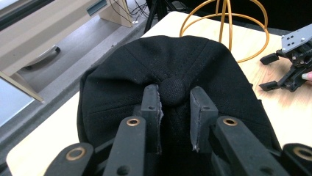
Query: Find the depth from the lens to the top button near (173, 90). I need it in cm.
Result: 10.1 cm from the camera.
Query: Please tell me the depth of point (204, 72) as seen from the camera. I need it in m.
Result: It's 0.119 m away.
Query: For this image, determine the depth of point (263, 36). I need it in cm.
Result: 52.6 cm from the camera.
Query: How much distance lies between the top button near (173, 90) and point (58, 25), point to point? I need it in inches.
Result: 57.1 in
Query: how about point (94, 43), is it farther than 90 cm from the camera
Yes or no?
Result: yes
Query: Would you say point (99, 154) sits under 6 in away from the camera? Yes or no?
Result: yes
